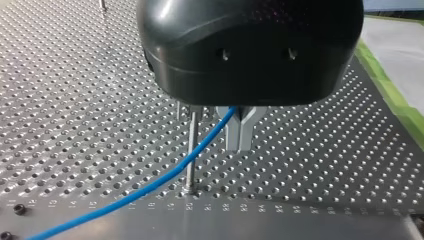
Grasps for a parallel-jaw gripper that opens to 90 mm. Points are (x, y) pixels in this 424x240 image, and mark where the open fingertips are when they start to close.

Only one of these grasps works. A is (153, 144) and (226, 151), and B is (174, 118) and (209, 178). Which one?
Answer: A

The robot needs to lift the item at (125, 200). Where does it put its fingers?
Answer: [[133, 145], [235, 144]]

